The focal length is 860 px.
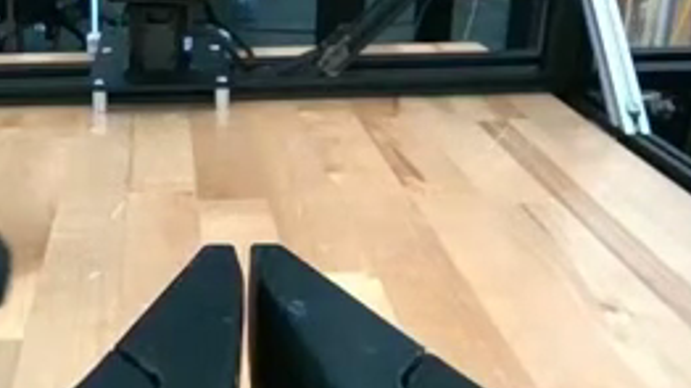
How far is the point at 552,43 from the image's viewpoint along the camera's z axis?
80.1cm

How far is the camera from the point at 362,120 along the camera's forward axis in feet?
2.35

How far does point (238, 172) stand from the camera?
0.60 meters

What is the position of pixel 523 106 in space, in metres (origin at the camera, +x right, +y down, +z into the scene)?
(0.146, -0.075, 0.772)

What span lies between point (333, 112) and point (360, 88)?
5.4 cm

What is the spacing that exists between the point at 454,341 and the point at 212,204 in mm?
193

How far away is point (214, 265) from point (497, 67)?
0.75 meters

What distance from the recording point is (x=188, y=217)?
0.54 m

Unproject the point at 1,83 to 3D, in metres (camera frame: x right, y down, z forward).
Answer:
(-0.307, -0.098, 0.719)

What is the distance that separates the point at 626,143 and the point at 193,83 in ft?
1.14

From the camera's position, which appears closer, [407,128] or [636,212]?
[636,212]

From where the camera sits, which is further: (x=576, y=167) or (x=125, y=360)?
(x=576, y=167)

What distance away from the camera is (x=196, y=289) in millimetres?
89

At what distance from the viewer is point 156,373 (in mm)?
69

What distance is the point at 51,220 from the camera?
52.0cm

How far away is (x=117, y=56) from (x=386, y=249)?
361 millimetres

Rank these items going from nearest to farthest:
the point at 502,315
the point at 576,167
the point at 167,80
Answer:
1. the point at 502,315
2. the point at 576,167
3. the point at 167,80

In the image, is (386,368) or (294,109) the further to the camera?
(294,109)

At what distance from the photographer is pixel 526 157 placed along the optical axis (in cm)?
66.3

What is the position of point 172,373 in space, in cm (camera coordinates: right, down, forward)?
(-1.4, 1.5, 7.0)

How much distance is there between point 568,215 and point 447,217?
0.247 ft

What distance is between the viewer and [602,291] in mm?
493

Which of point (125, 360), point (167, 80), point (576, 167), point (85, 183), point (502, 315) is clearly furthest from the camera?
point (167, 80)
